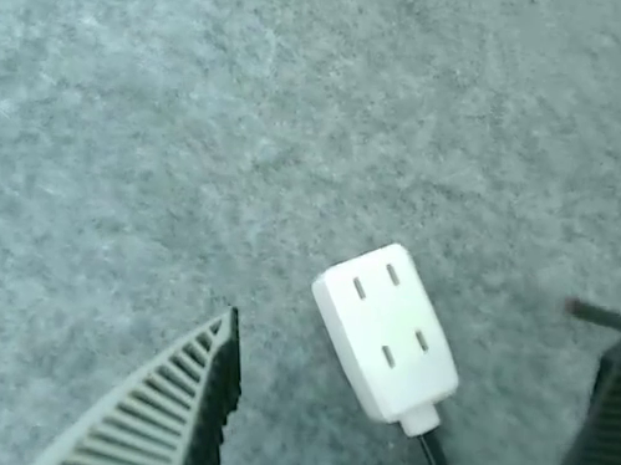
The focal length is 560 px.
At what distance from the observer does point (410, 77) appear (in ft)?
0.59

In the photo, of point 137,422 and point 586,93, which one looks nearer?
point 137,422

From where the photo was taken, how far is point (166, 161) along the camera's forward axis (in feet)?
0.50

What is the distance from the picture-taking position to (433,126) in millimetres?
178

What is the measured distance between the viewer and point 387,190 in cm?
16.8

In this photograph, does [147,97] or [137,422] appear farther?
[147,97]

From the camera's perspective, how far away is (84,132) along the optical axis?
15.0 cm

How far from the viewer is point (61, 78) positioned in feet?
0.50

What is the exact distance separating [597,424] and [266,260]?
8.9cm

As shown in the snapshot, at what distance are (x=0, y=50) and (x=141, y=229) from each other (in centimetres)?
6.1

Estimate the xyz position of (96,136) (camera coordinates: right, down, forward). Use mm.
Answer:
(-58, -26, 150)

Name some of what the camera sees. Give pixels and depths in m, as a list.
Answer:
- white two-socket outlet (387, 331): 0.142 m

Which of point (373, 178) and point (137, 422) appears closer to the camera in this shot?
point (137, 422)

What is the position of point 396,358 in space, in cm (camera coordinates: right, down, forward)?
(2.1, 3.1, 14.2)

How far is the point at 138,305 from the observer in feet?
0.48

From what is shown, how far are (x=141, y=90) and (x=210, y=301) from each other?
0.06 m

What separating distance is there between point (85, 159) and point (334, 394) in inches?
3.59

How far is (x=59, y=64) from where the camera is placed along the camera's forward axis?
15.2cm
